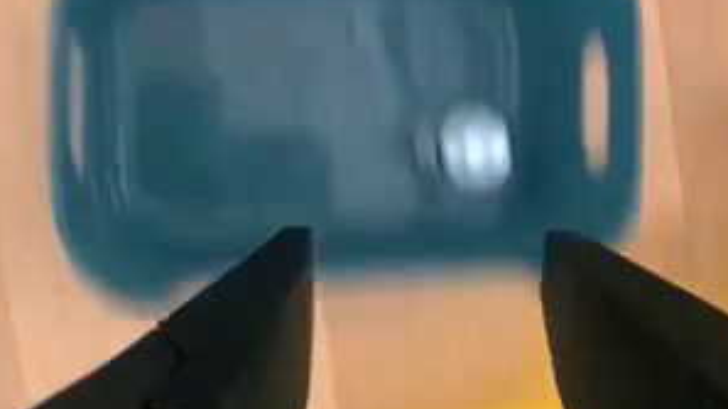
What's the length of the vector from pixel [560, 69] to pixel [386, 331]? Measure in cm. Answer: 10.4 centimeters.
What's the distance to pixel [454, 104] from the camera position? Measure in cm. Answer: 26.8 centimeters.
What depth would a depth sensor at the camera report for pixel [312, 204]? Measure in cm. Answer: 26.1 centimeters.
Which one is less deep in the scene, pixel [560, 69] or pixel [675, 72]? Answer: Pixel [560, 69].
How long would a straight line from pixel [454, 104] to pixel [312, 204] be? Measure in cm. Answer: 5.9 centimeters.
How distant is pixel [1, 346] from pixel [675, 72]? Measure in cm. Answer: 24.8 centimeters.
